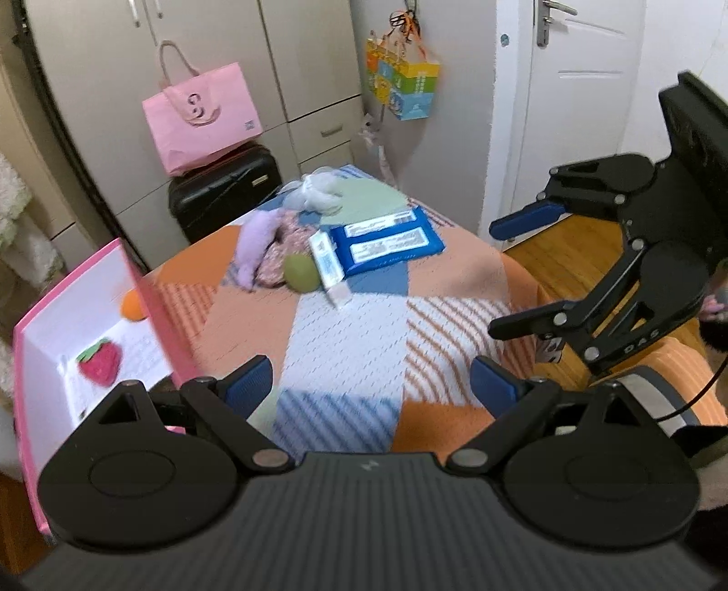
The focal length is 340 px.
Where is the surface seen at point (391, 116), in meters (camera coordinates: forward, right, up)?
(1.167, 0.091, 0.614)

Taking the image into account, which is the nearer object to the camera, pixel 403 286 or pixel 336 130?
pixel 403 286

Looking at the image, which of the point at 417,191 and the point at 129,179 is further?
the point at 417,191

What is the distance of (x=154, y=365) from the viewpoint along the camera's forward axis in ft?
1.095

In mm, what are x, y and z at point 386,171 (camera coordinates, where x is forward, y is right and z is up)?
(1317, 76, 439)

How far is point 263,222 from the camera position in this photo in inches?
15.17

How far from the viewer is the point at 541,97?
80.1 cm

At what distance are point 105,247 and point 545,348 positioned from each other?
1.492 ft

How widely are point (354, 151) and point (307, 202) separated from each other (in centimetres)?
99.3

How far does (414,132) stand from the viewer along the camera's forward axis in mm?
1107

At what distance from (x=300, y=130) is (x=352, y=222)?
881 mm

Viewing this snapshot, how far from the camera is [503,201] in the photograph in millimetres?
1041

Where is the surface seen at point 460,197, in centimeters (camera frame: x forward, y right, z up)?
(108.4, 31.1, 28.0)

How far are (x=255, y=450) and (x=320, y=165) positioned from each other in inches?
53.66

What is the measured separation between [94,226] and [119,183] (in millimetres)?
307

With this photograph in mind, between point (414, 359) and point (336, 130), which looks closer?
point (414, 359)

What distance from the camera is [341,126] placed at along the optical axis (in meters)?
1.268

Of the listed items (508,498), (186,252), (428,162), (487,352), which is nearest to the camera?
(508,498)

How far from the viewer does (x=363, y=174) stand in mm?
555

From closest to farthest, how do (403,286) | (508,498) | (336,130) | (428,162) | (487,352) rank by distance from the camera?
(508,498)
(487,352)
(403,286)
(428,162)
(336,130)

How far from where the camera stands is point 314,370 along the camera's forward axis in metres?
0.324

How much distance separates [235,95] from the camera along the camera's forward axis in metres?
0.831

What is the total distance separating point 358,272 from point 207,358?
19.9 centimetres
